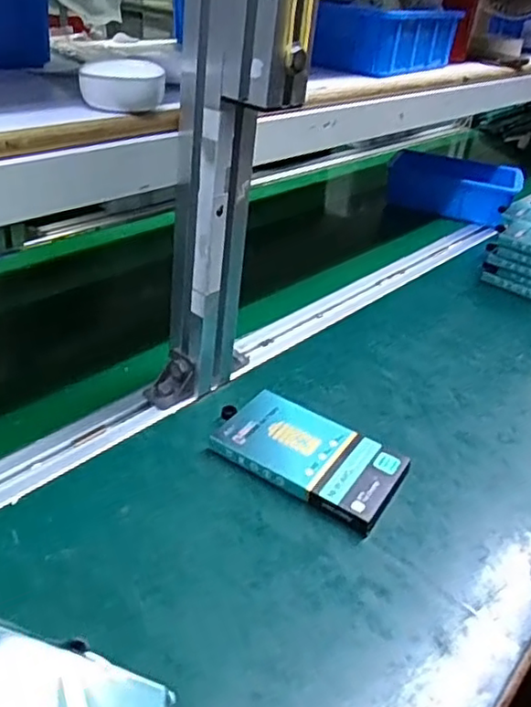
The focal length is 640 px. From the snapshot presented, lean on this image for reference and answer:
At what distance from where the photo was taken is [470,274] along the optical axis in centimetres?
80.9

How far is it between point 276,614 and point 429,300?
0.461 metres

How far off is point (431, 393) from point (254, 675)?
0.318 meters

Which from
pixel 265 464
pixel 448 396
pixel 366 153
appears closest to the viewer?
pixel 265 464

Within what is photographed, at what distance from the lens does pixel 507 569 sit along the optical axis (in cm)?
43.9

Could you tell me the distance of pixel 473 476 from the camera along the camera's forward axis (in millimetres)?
509

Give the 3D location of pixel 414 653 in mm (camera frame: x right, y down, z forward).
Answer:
(85, 171, 378)

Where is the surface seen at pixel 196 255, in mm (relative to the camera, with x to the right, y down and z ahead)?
(-53, -76, 483)

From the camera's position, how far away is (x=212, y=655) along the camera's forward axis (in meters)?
0.363

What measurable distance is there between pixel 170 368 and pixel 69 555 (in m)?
0.185

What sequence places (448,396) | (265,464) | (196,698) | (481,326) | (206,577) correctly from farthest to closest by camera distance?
(481,326) → (448,396) → (265,464) → (206,577) → (196,698)

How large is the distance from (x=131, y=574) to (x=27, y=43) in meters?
0.428

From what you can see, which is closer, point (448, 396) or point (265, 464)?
point (265, 464)

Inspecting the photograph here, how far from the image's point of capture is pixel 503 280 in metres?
0.785

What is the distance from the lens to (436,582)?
1.397 ft

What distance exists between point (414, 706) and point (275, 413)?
23.0 cm

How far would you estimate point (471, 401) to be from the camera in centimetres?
59.5

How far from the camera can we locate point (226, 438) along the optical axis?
0.494m

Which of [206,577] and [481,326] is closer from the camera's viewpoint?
[206,577]

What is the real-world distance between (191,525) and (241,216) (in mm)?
228

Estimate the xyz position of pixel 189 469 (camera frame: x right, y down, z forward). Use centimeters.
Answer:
(-5.7, 8.6, 48.2)

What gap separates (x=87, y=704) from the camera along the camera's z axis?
262mm
